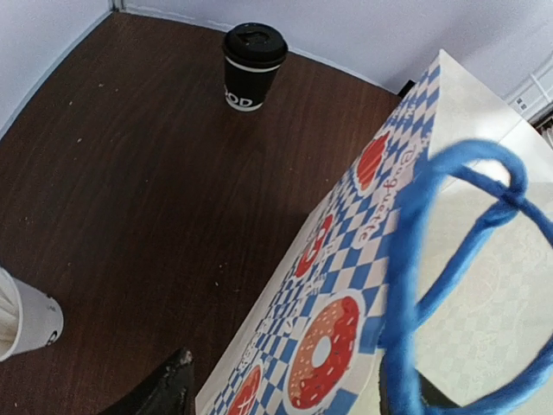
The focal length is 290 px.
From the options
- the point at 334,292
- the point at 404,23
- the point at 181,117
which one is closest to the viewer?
the point at 334,292

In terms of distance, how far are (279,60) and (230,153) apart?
5.68 inches

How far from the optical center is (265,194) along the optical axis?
0.39m

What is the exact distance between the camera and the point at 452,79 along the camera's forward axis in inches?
5.34

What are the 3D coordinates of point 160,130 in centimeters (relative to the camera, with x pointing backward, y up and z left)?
(-38.1, 12.2, 17.8)

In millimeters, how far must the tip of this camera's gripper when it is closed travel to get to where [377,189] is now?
93

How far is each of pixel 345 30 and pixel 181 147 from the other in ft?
1.31

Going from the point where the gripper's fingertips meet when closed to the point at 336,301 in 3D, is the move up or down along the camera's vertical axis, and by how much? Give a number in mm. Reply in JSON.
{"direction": "up", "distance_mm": 18}

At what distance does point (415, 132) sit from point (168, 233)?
297 mm

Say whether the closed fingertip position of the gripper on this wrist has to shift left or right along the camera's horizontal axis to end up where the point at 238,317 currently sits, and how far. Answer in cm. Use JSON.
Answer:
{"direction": "left", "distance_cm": 5.4}

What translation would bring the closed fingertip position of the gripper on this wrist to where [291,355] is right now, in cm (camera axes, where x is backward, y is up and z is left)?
(-2.8, -1.0, -0.2)

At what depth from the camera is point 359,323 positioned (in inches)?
3.49

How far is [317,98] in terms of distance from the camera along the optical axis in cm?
47.7

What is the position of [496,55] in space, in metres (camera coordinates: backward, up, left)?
(-0.428, 0.332, -0.441)

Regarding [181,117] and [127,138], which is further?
[181,117]

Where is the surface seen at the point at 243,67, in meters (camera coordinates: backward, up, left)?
(-0.332, 0.188, 0.052)

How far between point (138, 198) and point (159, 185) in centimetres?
3.2

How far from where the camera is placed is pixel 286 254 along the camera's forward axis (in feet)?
1.15

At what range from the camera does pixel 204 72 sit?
0.44 meters

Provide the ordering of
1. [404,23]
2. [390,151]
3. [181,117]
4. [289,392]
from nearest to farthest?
[289,392] < [390,151] < [181,117] < [404,23]

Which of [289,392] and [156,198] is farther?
[156,198]

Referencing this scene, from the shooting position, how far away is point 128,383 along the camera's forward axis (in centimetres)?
26.0

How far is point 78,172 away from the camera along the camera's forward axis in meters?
0.33

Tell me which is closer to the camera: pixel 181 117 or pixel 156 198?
pixel 156 198

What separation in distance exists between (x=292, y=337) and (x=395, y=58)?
60.0cm

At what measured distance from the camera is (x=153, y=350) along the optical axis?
0.926ft

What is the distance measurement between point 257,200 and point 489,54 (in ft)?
1.83
